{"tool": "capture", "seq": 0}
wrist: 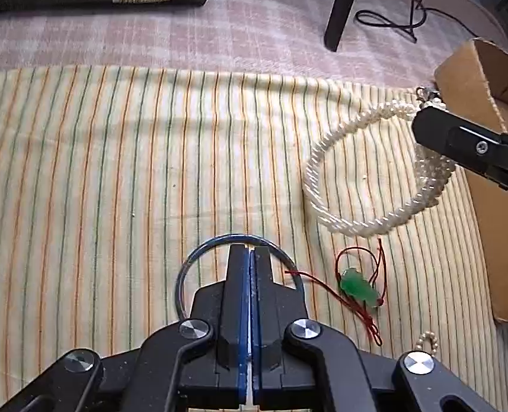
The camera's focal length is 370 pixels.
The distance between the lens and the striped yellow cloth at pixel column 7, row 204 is sixteen centimetres.
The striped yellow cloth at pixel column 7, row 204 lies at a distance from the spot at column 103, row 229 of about six centimetres.
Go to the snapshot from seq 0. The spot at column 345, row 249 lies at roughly twenty-two centimetres from the camera.
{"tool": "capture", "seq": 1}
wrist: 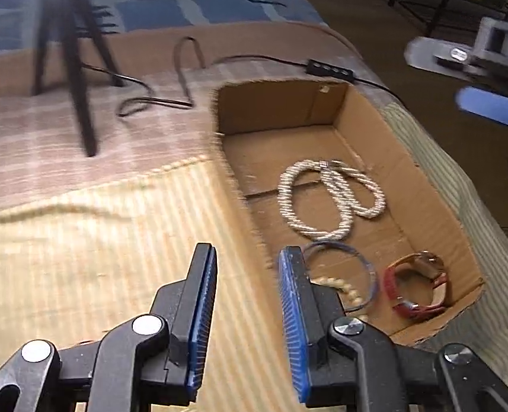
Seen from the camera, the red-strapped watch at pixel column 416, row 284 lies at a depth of thirty centimetres.
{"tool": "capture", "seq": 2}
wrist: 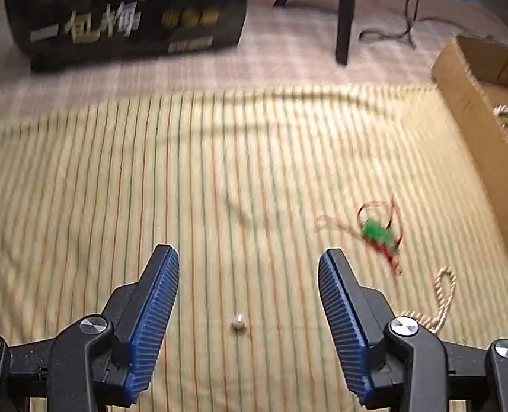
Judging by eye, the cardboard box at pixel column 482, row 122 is thirty centimetres from the camera.
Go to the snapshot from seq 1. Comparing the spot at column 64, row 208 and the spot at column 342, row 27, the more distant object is the spot at column 342, row 27.
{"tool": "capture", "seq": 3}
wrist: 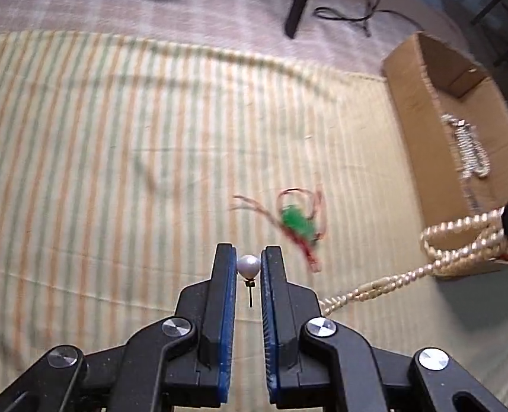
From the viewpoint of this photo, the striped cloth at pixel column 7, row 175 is nineteen centimetres away.
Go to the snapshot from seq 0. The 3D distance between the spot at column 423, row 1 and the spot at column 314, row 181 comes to thirty-seven centimetres.
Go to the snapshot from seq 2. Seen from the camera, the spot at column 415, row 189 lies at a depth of thirty centimetres.
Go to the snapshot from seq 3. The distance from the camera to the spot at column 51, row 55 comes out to twenty-three centimetres.
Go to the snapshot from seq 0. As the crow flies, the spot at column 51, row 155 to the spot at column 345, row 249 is eighteen centimetres.
